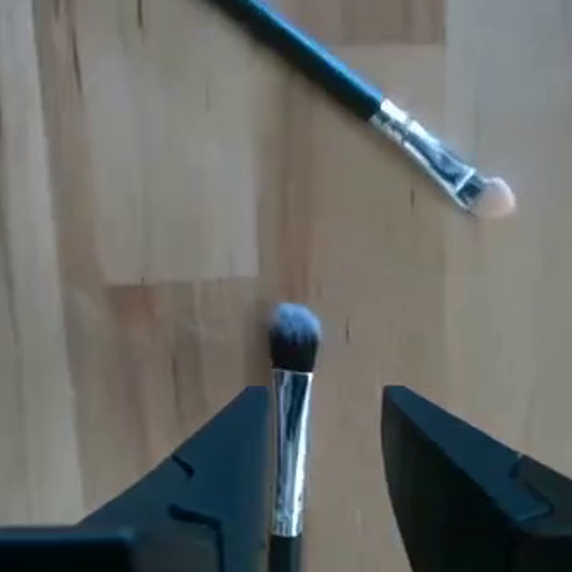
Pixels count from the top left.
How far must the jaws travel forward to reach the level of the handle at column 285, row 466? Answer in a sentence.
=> Along the gripper's pointing direction, the handle at column 285, row 466 lies ahead of the fingertips by 1.2 cm.
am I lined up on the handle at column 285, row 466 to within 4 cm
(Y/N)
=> Y
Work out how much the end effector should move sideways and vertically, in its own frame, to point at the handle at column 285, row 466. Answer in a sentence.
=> To line the gripper up with the handle at column 285, row 466 in its own frame, it should move 1.0 cm to the left and 2.2 cm down.
